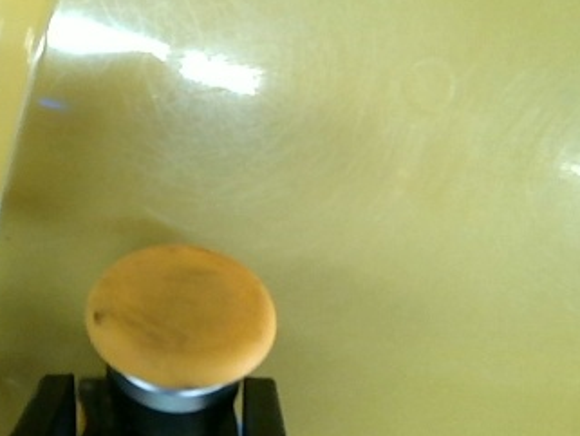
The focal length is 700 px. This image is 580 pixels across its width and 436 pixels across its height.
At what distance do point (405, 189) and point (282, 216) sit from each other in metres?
0.04

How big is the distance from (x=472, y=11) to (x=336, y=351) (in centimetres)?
10.6

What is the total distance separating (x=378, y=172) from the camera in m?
0.20

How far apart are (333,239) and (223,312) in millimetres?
64

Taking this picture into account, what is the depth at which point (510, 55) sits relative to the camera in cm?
21.0

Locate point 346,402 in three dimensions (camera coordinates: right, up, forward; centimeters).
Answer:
(1.6, -5.5, 21.6)

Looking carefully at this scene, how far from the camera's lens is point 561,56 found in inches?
8.47

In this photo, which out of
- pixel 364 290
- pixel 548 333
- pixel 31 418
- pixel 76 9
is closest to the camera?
pixel 31 418

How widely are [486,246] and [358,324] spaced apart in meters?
0.05

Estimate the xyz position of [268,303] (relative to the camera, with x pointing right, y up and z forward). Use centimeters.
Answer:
(-0.5, -1.8, 15.2)

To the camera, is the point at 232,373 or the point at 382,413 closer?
the point at 232,373

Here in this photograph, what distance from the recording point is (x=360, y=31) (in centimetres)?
19.4

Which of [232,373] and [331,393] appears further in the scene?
[331,393]

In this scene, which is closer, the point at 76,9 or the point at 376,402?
the point at 76,9

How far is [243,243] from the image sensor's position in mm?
196

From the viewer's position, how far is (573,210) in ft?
0.74

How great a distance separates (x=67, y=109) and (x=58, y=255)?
0.04 meters

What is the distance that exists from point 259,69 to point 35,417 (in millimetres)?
103

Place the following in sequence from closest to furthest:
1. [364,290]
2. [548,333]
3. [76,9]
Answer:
[76,9] < [364,290] < [548,333]

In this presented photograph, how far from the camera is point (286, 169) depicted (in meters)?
0.20

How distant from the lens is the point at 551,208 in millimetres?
224

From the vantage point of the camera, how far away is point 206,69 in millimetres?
183

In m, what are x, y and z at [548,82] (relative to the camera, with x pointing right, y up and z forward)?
(0.076, 0.041, 0.215)
